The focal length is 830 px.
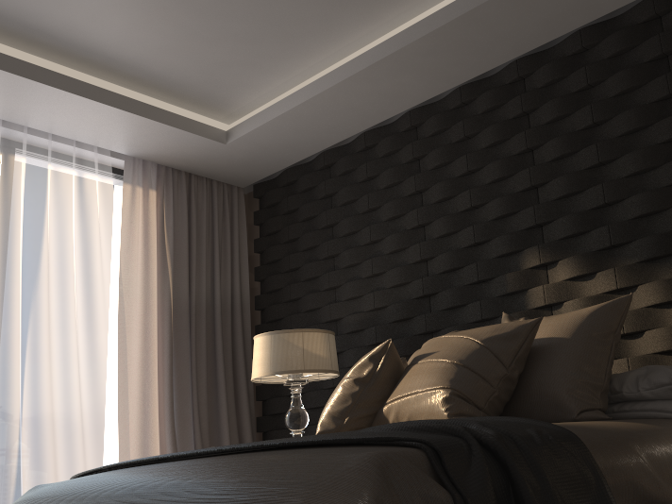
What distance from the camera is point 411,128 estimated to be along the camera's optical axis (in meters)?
4.80

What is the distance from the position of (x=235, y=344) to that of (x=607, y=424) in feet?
11.4

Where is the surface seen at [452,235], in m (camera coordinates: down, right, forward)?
(-0.09, 0.63, 4.44)

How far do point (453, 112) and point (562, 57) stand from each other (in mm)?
744

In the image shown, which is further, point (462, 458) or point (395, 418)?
point (395, 418)

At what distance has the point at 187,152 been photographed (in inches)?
210

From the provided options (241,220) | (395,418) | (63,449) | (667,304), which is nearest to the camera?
(395,418)

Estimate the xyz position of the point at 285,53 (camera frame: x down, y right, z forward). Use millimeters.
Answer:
(-1068, -269, 4471)

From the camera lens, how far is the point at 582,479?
2.04 metres

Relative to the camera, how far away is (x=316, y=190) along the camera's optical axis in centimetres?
542

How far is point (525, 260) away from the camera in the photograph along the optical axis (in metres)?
4.01

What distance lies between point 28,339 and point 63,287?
1.12ft

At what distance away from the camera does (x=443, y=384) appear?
115 inches

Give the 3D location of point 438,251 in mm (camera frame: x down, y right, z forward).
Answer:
(-2, 556, 4493)

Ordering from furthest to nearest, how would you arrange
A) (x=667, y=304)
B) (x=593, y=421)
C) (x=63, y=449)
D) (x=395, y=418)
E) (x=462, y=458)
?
(x=63, y=449), (x=667, y=304), (x=395, y=418), (x=593, y=421), (x=462, y=458)

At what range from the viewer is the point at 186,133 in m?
5.04

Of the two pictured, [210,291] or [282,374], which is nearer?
[282,374]

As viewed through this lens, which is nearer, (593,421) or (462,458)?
(462,458)

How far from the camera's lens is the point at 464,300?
4.29m

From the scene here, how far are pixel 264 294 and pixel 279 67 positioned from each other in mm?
1701

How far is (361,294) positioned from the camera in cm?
493

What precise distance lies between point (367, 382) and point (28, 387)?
228cm

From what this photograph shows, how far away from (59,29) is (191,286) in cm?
191
